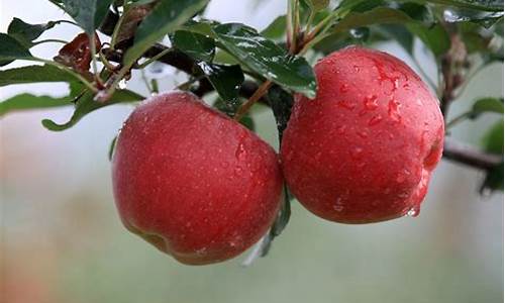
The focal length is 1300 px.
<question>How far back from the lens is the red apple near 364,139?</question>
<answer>0.570 m.</answer>
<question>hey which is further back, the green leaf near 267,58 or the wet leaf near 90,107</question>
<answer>The wet leaf.</answer>
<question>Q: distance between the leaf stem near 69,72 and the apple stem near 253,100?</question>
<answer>0.091 m.</answer>
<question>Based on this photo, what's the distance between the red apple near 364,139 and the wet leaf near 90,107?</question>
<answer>0.155 m.</answer>
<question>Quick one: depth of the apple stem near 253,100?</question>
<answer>0.615 m.</answer>
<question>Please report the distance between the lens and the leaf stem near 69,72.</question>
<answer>0.575 m.</answer>
